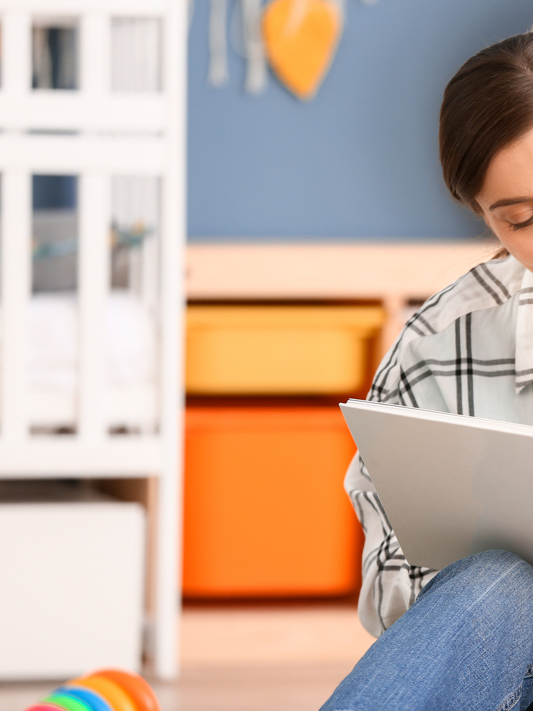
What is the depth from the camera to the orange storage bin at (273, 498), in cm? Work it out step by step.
Opposite edges: (274, 402), (274, 597)
Actual size across the view ≈ 19.8 cm
Size in pixels = 597 - 402 = 195 px
Focal length ≈ 3380 px
Depth = focal length · actual size / size in pixels = 3380 · 19.8 / 195 = 343.2 cm
